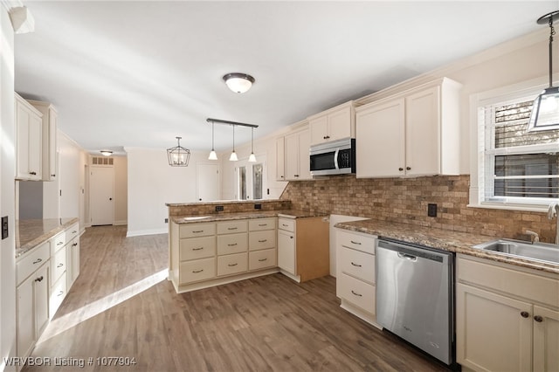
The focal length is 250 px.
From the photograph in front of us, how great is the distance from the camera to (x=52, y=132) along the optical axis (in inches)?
122

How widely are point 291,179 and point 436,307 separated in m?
2.58

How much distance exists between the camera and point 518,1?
152 centimetres

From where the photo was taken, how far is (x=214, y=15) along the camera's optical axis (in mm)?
1595

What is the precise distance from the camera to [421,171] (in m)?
2.23

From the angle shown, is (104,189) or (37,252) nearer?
(37,252)

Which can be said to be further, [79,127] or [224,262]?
[79,127]

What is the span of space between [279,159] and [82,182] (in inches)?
250

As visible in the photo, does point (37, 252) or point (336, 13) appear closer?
point (336, 13)

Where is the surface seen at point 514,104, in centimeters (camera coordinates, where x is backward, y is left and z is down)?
(-202, -188, -65)

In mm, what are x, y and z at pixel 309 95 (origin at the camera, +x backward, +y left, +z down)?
(-3051, -364, -1092)

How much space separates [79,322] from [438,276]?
323 cm

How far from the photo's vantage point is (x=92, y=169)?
804 centimetres

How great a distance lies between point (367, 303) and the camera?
2.41m

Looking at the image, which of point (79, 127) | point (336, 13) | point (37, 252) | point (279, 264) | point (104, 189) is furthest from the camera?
point (104, 189)

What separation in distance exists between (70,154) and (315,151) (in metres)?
5.74

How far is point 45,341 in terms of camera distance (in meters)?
2.14

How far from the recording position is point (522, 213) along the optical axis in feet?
6.24

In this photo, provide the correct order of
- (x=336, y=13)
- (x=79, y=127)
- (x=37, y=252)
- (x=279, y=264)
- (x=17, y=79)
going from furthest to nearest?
(x=79, y=127)
(x=279, y=264)
(x=17, y=79)
(x=37, y=252)
(x=336, y=13)

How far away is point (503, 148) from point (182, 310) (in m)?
3.39

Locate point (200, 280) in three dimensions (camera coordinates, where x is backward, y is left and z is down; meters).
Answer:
(-3.25, 1.02, 1.22)

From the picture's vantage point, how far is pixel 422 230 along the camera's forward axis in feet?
7.50

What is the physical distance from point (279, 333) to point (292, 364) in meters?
0.41
